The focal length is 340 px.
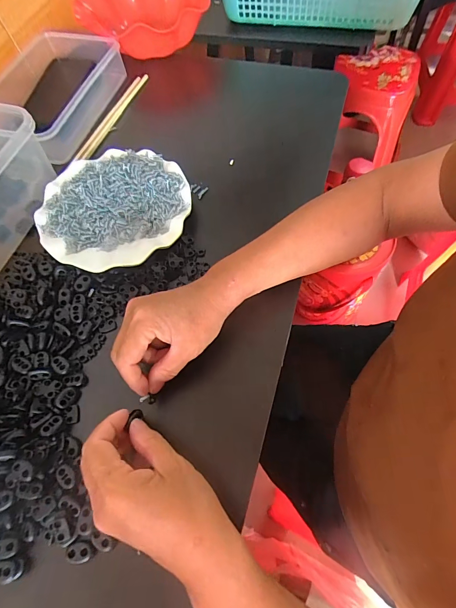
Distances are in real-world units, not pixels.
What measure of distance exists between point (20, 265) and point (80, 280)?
77 mm

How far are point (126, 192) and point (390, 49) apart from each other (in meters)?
1.151

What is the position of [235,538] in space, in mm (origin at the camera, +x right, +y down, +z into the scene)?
(6, 162, 227)

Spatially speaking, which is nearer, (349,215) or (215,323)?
(215,323)

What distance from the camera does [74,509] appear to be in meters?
0.287

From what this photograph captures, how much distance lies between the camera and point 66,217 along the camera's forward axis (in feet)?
1.396

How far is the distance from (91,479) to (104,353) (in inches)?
5.88

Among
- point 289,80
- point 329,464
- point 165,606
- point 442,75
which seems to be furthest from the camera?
point 442,75

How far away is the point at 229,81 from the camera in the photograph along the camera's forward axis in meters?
0.623

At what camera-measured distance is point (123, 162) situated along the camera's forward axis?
452mm

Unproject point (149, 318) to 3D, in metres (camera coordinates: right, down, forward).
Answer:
(-0.064, 0.012, 0.283)

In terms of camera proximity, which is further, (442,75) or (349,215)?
(442,75)

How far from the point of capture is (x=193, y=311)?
300 millimetres

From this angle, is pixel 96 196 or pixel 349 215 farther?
pixel 96 196

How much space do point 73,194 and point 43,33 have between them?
1.184ft

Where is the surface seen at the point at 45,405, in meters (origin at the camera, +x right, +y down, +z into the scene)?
(-0.173, 0.098, 0.330)

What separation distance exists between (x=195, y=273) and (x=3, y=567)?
304 millimetres

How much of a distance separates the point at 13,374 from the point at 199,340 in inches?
7.55

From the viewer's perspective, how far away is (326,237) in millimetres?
340

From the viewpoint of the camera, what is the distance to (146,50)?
1.923ft

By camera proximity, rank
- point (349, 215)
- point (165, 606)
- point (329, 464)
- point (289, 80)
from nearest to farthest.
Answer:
point (165, 606), point (349, 215), point (329, 464), point (289, 80)

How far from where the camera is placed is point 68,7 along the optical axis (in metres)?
0.608

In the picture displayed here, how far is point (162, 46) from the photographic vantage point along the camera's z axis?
572 millimetres
